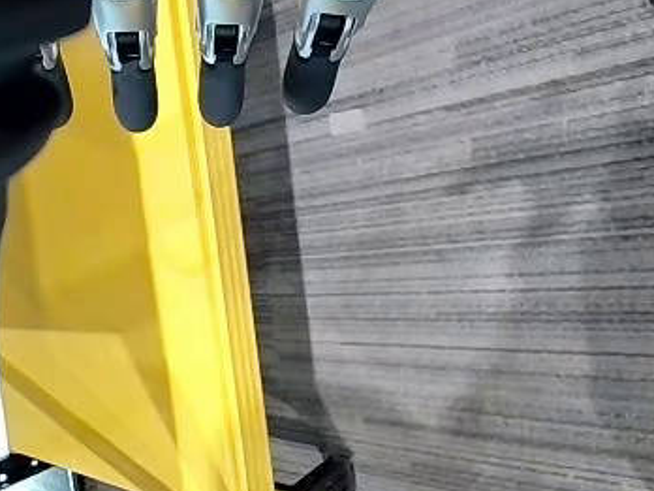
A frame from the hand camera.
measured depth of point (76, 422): 66 cm
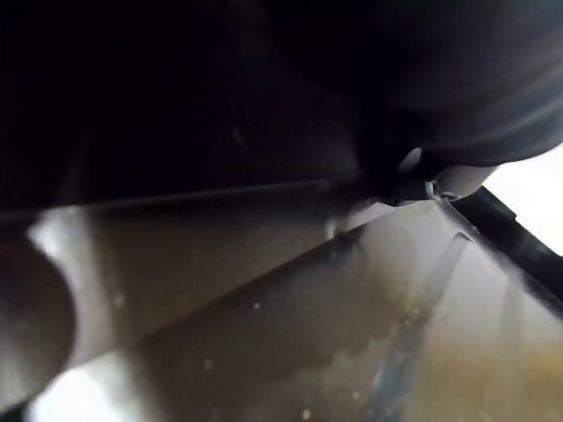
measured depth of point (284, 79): 7 cm
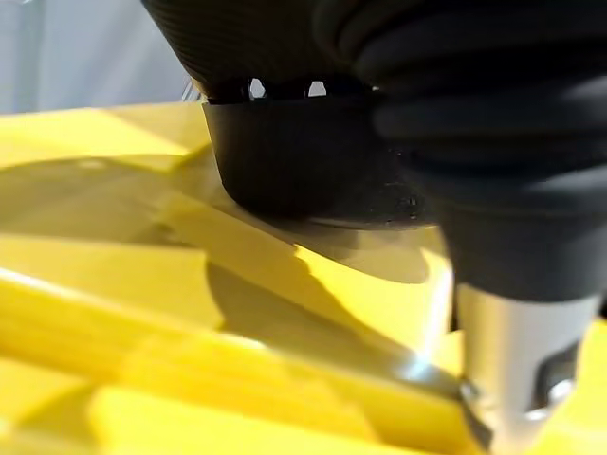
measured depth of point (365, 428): 9 cm
